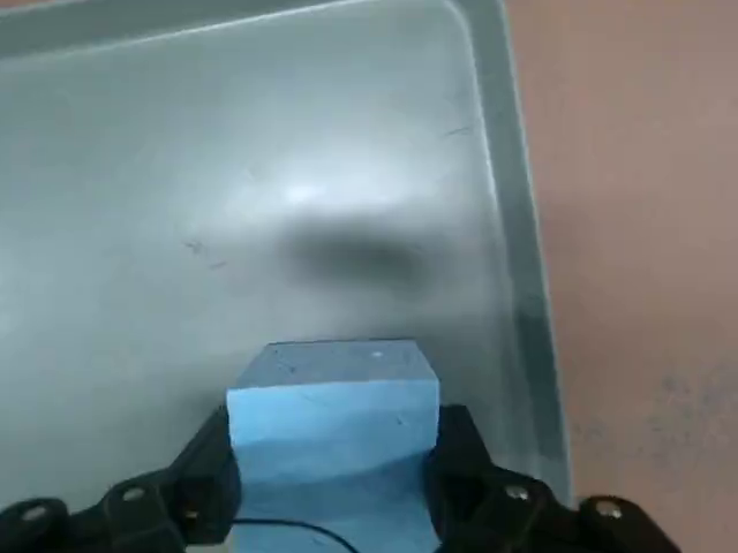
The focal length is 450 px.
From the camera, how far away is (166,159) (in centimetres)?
18.0

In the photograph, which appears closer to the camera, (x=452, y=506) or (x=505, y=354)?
(x=452, y=506)

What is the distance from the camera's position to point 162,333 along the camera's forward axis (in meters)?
0.19

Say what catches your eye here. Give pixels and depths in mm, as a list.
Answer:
- light-blue foam block [336, 398]: 120 mm
- dark-gray tray [232, 173]: 181 mm

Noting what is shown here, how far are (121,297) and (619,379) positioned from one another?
21.6cm

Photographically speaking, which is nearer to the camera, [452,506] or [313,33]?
[452,506]

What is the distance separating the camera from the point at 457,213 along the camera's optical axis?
184mm

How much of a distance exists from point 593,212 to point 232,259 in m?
0.15

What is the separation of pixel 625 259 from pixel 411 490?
133 mm

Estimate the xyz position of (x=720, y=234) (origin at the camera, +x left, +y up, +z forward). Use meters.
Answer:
(-0.146, 0.020, 0.186)

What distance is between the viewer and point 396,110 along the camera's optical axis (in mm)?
179

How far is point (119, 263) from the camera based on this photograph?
18.4 cm

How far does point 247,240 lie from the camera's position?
0.18 metres

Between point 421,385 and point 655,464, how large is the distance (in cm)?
14.7

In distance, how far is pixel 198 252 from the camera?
184mm

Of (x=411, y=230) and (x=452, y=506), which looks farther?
(x=411, y=230)

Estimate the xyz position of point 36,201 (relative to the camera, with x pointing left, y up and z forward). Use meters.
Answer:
(0.138, 0.033, 0.181)

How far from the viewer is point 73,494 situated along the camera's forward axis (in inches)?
7.69
